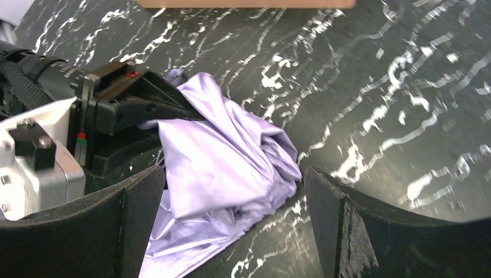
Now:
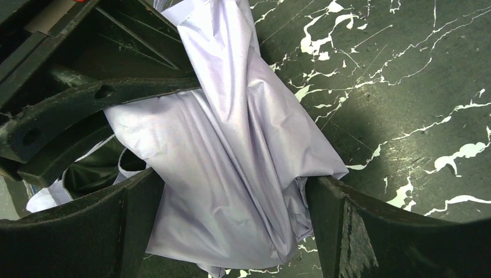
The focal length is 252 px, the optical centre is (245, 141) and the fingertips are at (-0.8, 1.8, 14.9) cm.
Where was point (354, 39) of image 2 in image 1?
[293, 71]
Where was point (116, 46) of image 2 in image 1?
[150, 97]
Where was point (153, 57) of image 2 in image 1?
[171, 102]
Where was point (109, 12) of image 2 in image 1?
[148, 79]
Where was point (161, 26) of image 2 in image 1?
[172, 90]
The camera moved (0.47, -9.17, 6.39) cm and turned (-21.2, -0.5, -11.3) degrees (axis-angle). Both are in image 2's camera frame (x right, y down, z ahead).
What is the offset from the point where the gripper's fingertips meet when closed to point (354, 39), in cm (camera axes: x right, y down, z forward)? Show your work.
Match in image 1: (293, 71)
Lens distortion: small
Without the rotation = (293, 71) rotated by (21.2, 0.5, 11.3) degrees = (330, -32)
Shift in y = -32 − 39 = -71 px
Pixels from centre = -32 − 141 = -173 px
Depth = (focal length × move down − pixels from centre × move ahead) ÷ shift = (252 × (-9.17) − (-173) × 6.39) ÷ (-71) = (-2310.84 − (-1105.47)) ÷ (-71) = -1205.37 ÷ (-71) = 17.0 cm
Right of the camera = (x − centre x) × depth ÷ focal length = (354 − 245) × 17.0 ÷ 252 = 7.4 cm
Down from the camera = (y − centre y) × depth ÷ focal length = (39 − 141) × 17.0 ÷ 252 = -6.9 cm
Offset = (right, down, depth) − fingertips = (7.4, -6.9, 17.0) − (-0.8, 1.8, 14.9) = (8.2, -8.7, 2.1) cm
Would the fingertips close on that exact spot? no
